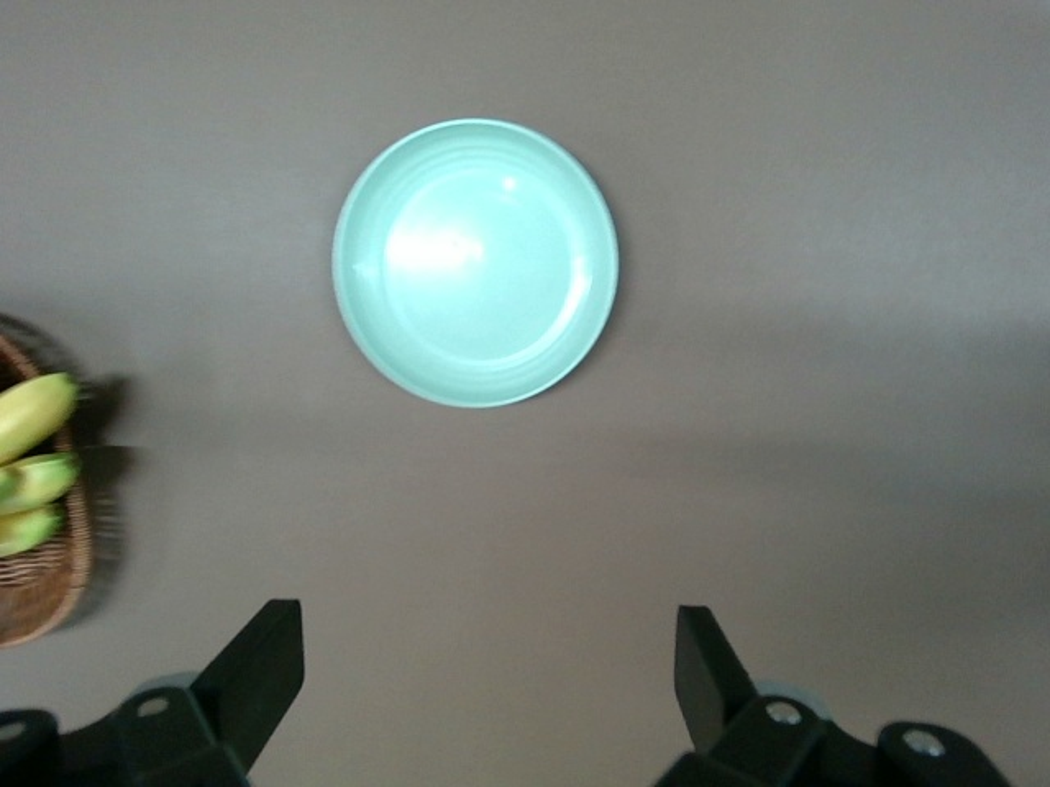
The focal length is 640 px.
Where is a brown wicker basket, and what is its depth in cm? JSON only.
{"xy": [45, 577], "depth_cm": 53.0}
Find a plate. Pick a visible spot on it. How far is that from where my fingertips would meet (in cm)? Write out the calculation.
Where the fingertips would meet: pixel (490, 640), depth ≈ 16.4 cm
Plate: pixel (476, 263), depth ≈ 46.7 cm
Forward = object depth - fingertip depth = 46.7 - 16.4 = 30.3 cm
Right of the fingertips ≈ -2.9 cm
Down from the fingertips ≈ -16.3 cm
Total distance = sqrt(forward^2 + right^2 + down^2) = sqrt(30.3^2 + (-2.9)^2 + (-16.3)^2) = 34.5 cm
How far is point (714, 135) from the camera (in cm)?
44.4
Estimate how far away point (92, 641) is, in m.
0.55
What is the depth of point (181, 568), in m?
0.53
